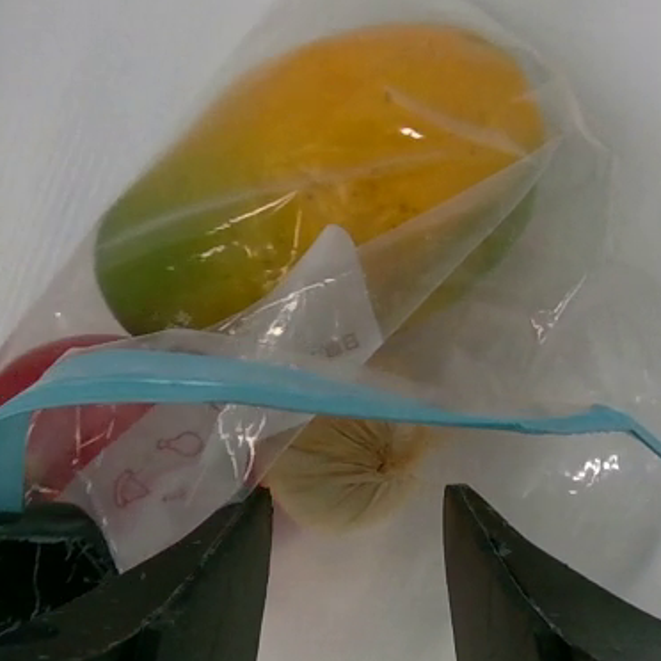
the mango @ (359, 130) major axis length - 0.101 m
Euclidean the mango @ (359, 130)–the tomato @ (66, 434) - 0.082 m
